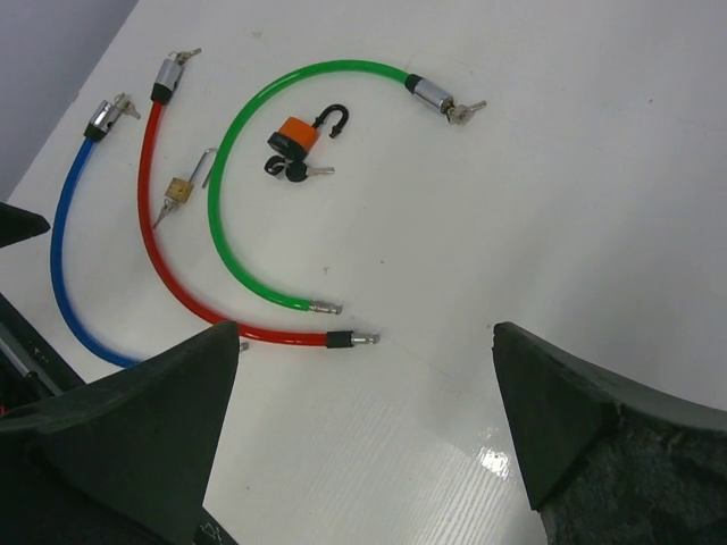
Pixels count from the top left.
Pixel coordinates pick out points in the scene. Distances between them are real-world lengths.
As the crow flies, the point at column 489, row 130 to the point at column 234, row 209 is 11.7 inches.
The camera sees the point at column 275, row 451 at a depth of 16.8 inches.
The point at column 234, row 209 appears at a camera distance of 20.7 inches.
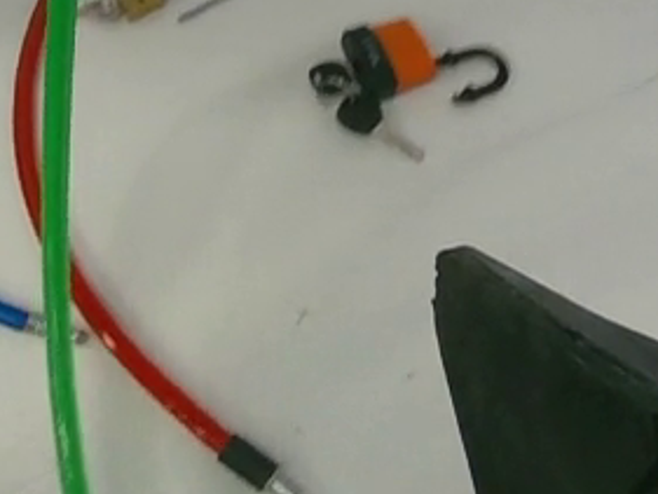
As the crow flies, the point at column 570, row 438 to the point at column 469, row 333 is 1.3 inches.
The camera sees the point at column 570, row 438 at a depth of 4.2 inches.
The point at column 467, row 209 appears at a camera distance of 20.2 inches.
